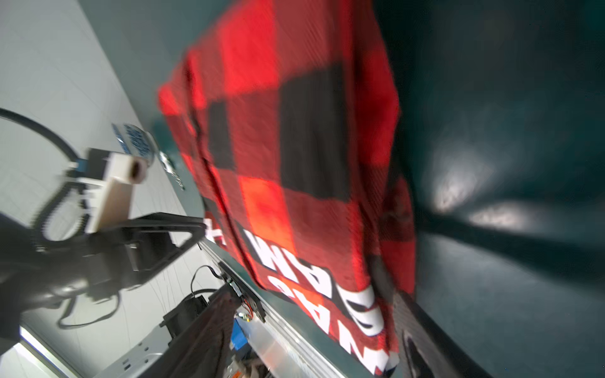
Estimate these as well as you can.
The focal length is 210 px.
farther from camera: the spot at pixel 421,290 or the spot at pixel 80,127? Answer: the spot at pixel 80,127
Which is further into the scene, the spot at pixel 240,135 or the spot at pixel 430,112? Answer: the spot at pixel 240,135
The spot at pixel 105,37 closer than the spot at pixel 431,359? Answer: no
